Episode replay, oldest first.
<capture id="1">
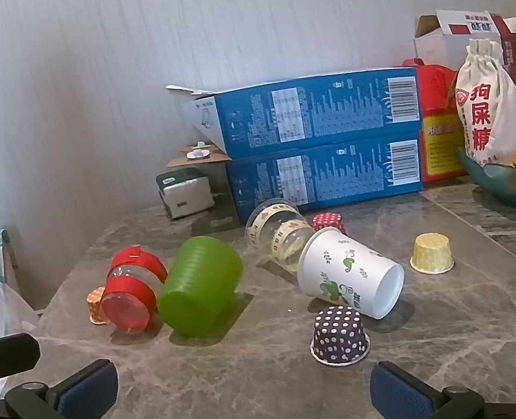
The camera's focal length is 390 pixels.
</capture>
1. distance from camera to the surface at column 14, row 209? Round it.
32 in
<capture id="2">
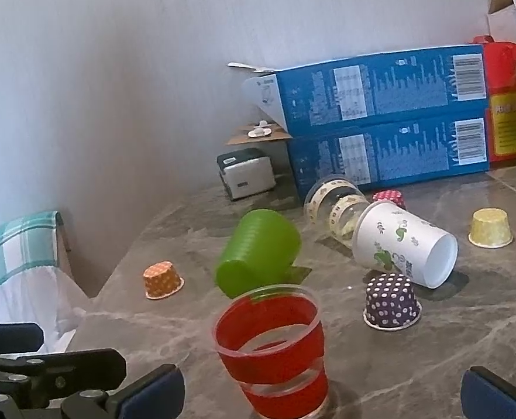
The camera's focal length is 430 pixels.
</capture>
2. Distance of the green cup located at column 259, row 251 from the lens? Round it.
16 in
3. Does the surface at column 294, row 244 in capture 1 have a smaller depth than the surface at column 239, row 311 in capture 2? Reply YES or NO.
NO
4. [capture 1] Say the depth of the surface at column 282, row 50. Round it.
31 in
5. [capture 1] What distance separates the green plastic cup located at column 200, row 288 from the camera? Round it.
14 in
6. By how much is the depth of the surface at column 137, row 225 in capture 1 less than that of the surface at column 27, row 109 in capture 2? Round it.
6 in
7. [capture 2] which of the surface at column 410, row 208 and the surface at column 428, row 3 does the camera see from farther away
the surface at column 428, row 3
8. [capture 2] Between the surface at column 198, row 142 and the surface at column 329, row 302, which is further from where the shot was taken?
the surface at column 198, row 142
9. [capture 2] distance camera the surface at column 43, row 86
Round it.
34 in
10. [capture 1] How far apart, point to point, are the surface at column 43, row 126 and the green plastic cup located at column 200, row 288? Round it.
26 in
